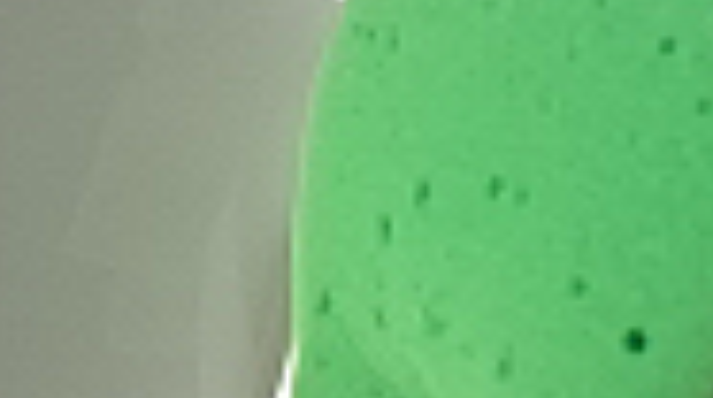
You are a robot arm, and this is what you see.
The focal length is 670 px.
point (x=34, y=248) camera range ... 0.25 metres
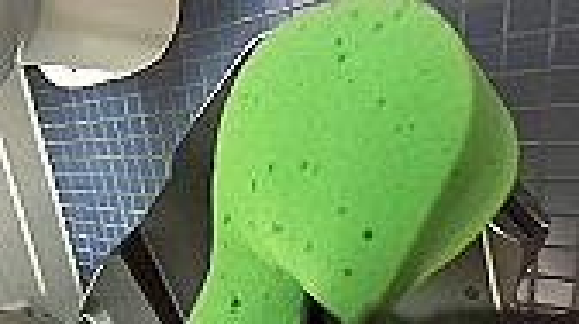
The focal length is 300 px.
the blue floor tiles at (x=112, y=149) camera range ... 0.83 metres
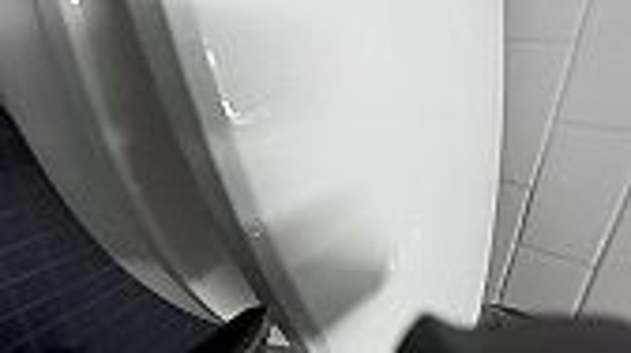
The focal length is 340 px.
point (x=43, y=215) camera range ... 0.51 metres
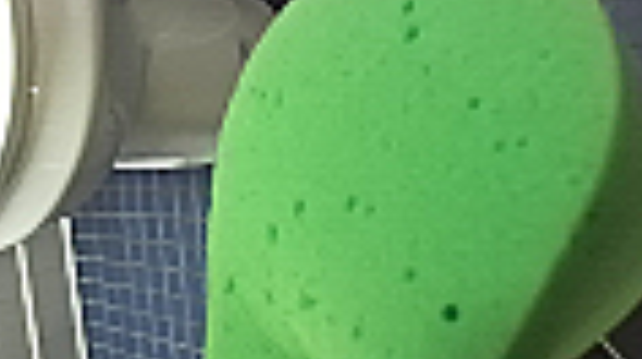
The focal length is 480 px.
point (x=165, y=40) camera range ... 0.58 metres
